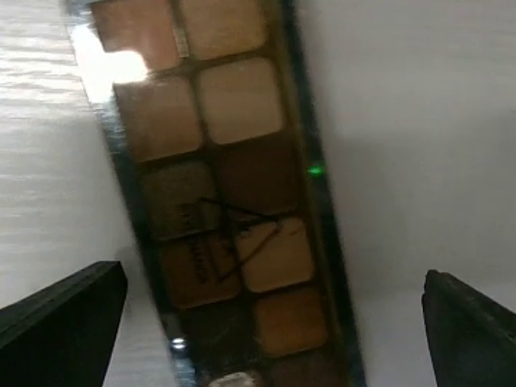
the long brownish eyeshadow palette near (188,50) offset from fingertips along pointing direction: 3 centimetres
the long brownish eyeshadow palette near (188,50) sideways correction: Left 2 centimetres
